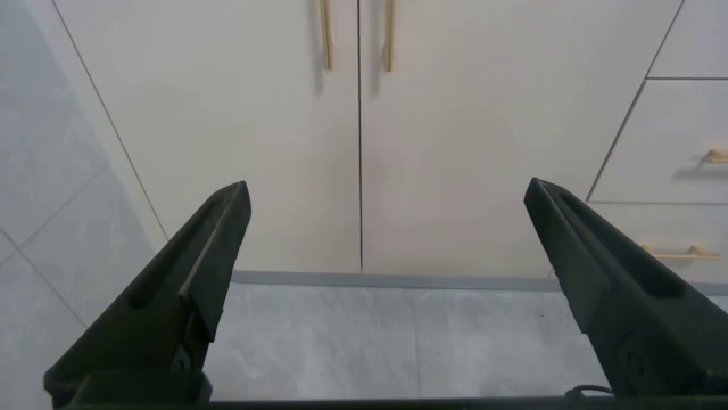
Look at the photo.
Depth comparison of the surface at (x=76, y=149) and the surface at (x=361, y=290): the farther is the surface at (x=361, y=290).
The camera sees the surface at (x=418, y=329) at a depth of 32 in.
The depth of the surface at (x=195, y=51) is 20 in.
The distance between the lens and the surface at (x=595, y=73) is 20 in.
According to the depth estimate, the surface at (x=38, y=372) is 20 in from the camera.
